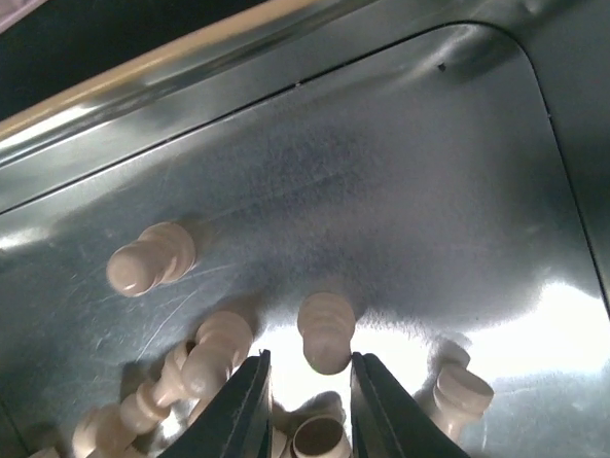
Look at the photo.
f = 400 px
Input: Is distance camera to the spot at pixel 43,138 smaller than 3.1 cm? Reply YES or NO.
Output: NO
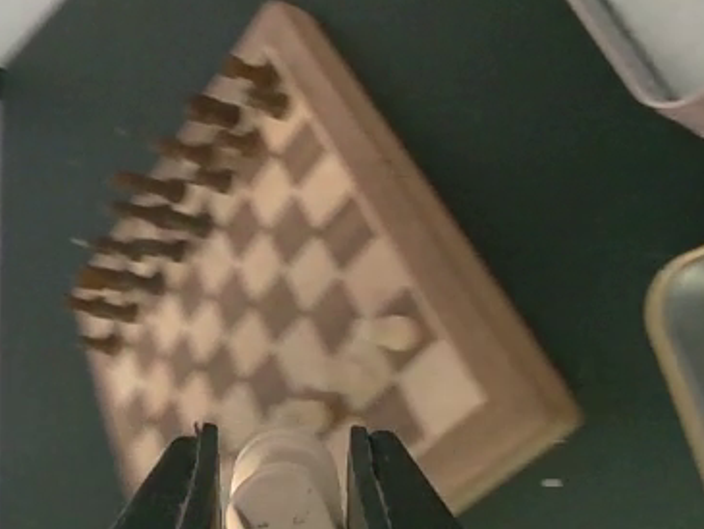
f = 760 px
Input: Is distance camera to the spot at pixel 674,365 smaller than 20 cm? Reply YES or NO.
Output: NO
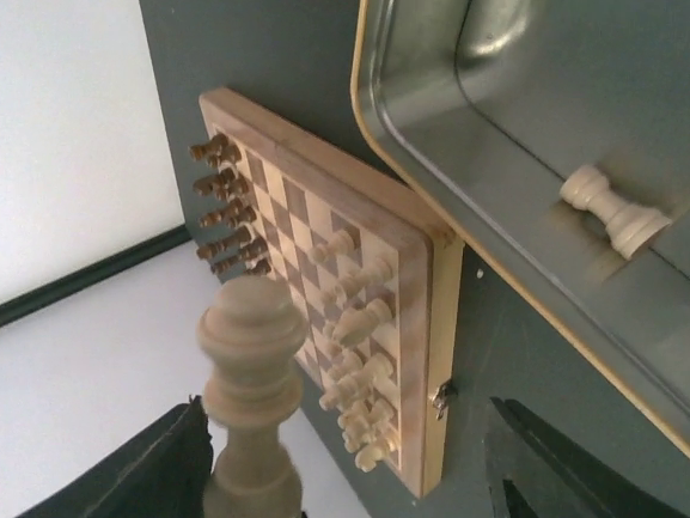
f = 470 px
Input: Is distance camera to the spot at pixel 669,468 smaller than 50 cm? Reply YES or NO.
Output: YES
